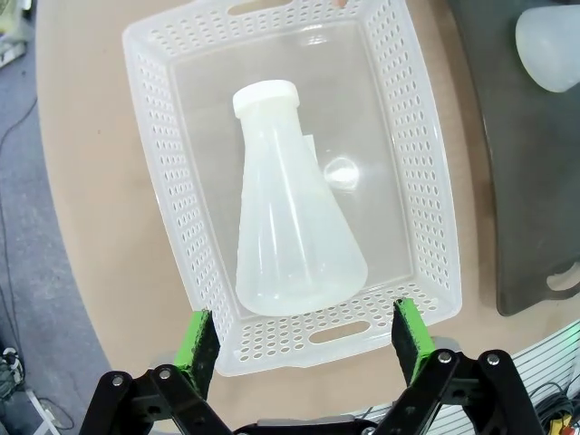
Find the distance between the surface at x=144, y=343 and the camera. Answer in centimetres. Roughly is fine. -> 32 centimetres
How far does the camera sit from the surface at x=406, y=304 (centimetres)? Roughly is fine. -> 13 centimetres
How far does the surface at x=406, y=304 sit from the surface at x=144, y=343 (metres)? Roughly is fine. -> 0.30 metres
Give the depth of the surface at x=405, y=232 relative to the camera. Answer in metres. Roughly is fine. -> 0.31 metres
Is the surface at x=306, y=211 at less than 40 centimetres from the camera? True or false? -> true
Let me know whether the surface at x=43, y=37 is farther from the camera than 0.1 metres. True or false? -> true
